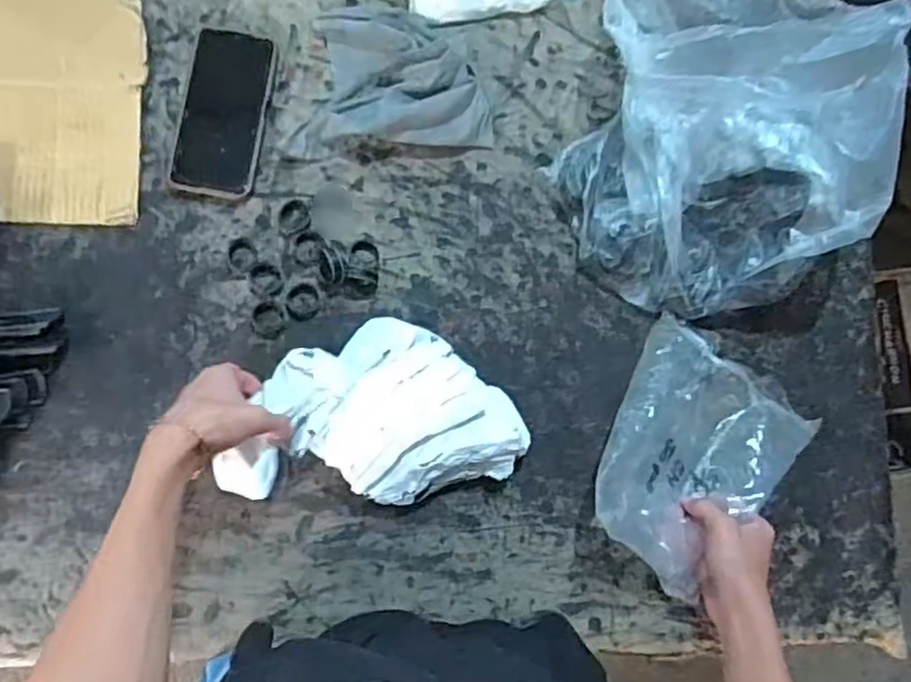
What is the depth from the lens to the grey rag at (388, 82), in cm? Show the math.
Edge pixels: (284, 143), (492, 142)
True span across the line of sight: about 19.9 cm
Span in the image = sqrt((492 - 284)^2 + (143 - 142)^2) = 208 px
Focal length: about 690 px
Distance from the camera = focal length * true span / span in the image = 690 * 19.9 / 208 = 66.0 cm
